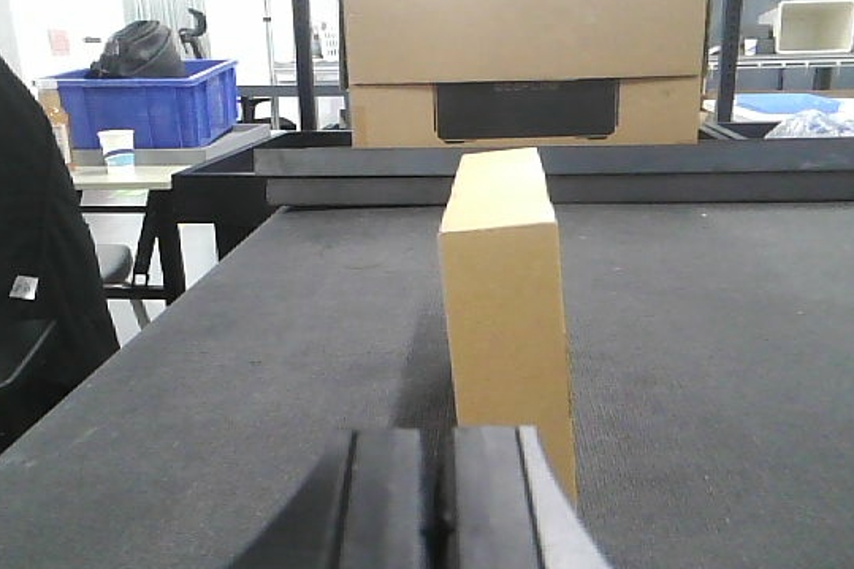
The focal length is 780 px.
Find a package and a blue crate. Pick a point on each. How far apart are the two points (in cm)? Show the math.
Package: pixel (499, 227), depth ≈ 33.8 cm
Blue crate: pixel (187, 111), depth ≈ 164.6 cm
Gap across the image ≈ 61.0 cm
Depth gap = 164.6 − 33.8 = 130.8 cm
Straight-line distance = √(gap across the image² + depth gap²) = √(61.0² + 130.8²) = 144.3 cm
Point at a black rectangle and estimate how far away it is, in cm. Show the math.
Position in the image: (582, 106)
Opposite edges: (436, 113), (616, 107)
Span in the image = √((616 − 436)² + (113 − 107)²) = 180 px
True span ≈ 23.5 cm
Distance = focal length × true span / span in the image = 780 × 23.5 / 180 = 101.8 cm
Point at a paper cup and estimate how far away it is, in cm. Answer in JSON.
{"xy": [116, 140], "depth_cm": 154.4}
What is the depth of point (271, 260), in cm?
83.7
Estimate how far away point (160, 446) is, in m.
0.47
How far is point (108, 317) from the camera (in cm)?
117.5
